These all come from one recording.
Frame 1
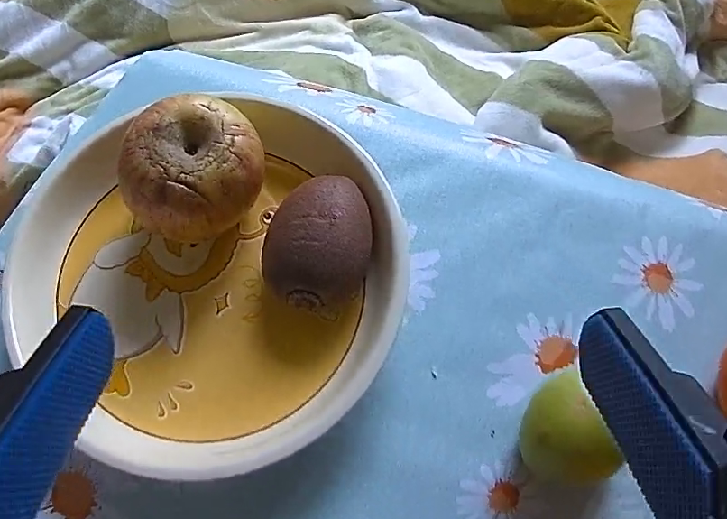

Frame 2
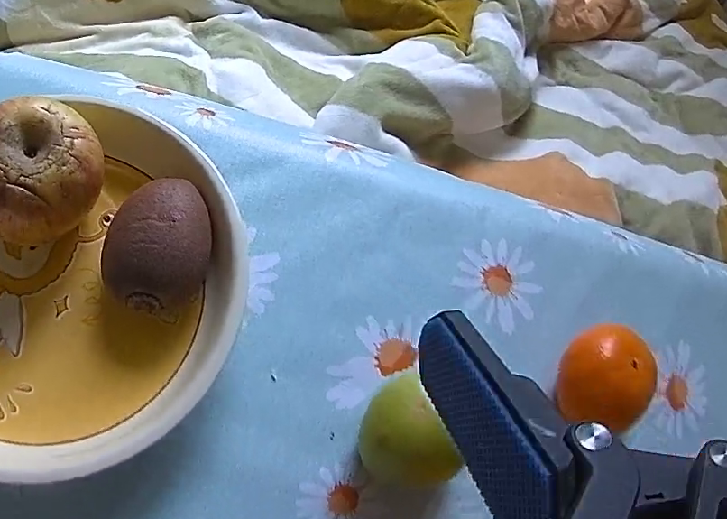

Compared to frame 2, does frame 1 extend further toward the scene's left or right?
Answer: left
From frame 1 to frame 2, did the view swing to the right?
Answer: yes
